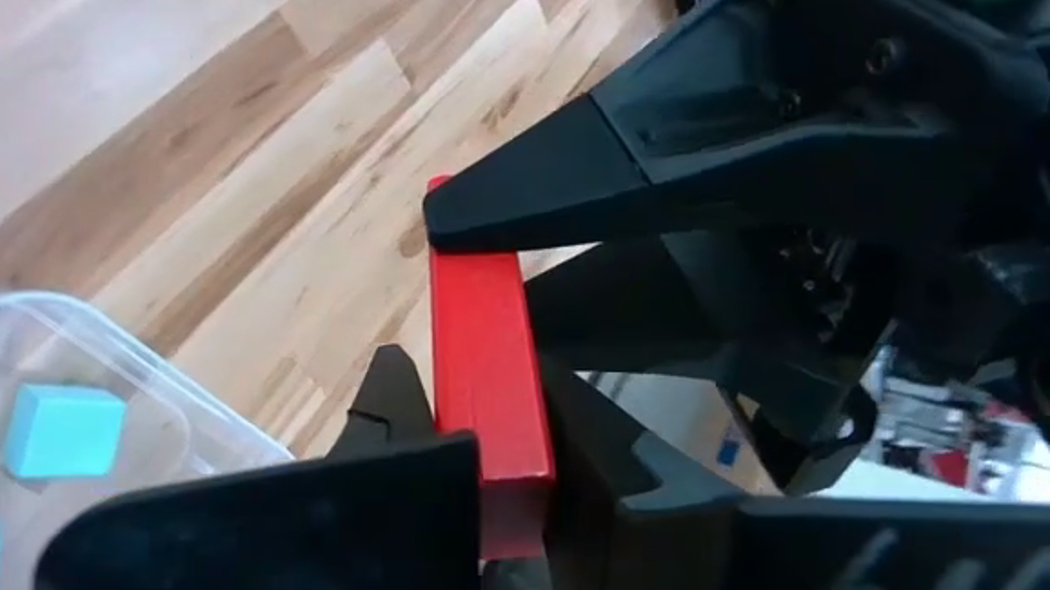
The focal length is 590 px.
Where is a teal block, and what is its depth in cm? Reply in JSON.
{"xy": [62, 440], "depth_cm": 22.0}
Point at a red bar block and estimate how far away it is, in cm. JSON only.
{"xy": [487, 378], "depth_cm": 8.6}
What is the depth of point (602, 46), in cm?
49.7
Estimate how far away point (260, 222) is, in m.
0.298
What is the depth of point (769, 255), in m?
0.126
